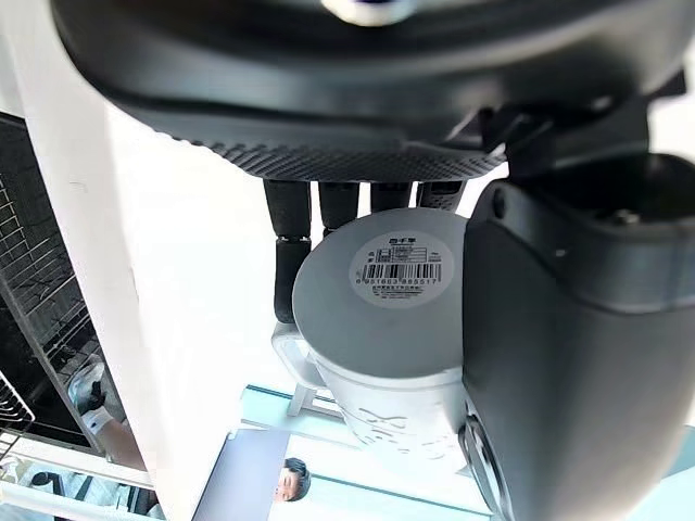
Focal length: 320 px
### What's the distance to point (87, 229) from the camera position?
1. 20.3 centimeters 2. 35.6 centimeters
1. 20.3 centimeters

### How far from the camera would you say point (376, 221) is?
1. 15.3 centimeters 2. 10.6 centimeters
2. 10.6 centimeters

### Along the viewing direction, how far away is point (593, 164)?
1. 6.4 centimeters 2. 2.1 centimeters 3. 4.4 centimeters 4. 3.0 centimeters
3. 4.4 centimeters

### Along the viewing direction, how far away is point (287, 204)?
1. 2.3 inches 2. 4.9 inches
2. 4.9 inches

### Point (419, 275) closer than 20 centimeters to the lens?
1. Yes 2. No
1. Yes

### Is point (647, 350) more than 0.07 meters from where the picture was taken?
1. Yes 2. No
2. No

